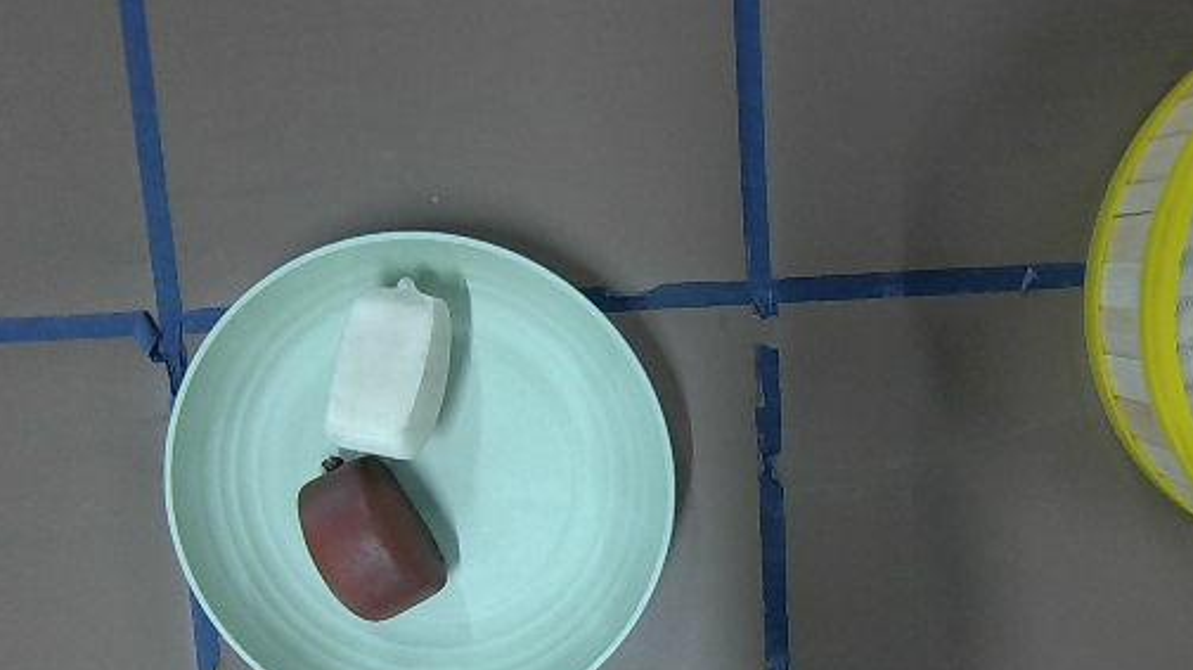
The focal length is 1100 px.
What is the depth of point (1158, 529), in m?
0.458
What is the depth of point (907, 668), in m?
0.468
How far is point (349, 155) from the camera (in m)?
0.441
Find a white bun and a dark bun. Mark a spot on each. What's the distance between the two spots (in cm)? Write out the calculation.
White bun: at (387, 370), depth ≈ 41.3 cm
Dark bun: at (375, 538), depth ≈ 41.9 cm
Difference in the image plane ≈ 6.4 cm
Depth difference = 41.9 − 41.3 = 0.6 cm
Straight-line distance = √(difference in the image plane² + depth difference²) = √(6.4² + 0.6²) = 6.4 cm
